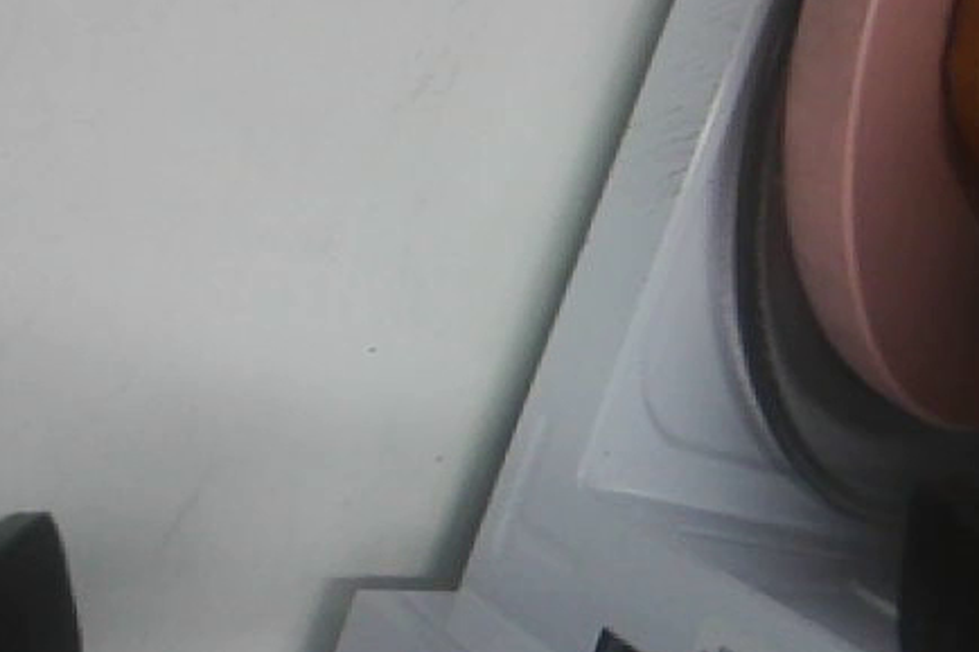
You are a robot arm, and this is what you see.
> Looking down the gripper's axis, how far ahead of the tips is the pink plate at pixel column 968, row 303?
about 21.0 cm
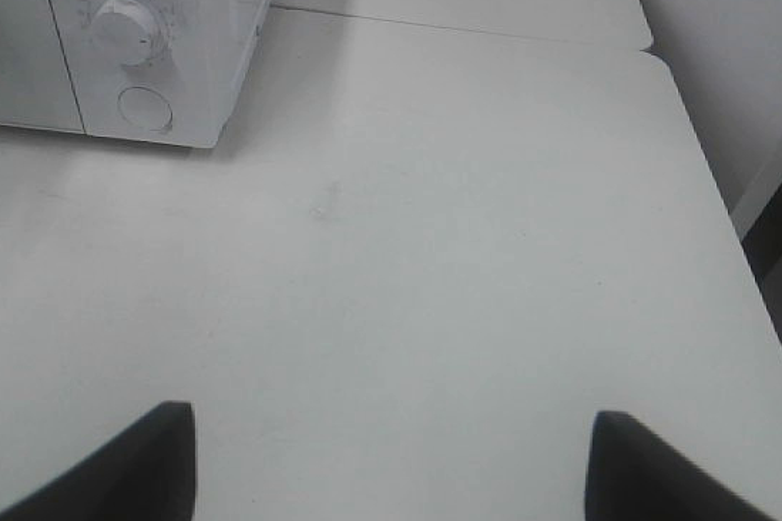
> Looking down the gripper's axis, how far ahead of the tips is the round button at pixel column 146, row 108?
about 40.2 cm
